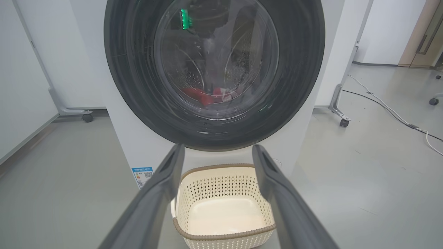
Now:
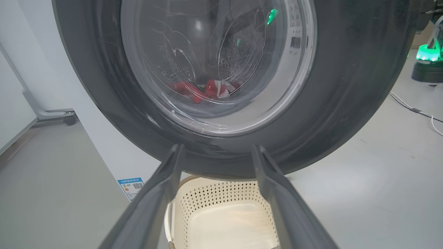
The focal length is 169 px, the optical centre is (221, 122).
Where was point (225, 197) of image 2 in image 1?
[223, 191]
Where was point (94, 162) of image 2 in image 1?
[108, 155]
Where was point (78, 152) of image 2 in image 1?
[94, 146]
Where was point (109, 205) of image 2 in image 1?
[121, 193]
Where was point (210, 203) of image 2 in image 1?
[210, 195]
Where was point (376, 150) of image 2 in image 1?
[368, 161]
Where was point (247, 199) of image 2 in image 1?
[244, 194]
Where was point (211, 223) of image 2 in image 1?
[210, 213]
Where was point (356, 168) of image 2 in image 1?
[347, 175]
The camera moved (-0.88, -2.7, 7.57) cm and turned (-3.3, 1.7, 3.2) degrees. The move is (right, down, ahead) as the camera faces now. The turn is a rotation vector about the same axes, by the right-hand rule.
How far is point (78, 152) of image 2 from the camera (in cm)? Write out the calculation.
Match in image 1: (94, 146)
Lens distortion: too large to triangulate
Estimated depth ≈ 73.3 cm
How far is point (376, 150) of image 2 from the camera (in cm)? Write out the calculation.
Match in image 1: (368, 161)
Lens distortion: too large to triangulate
Estimated depth ≈ 73.2 cm
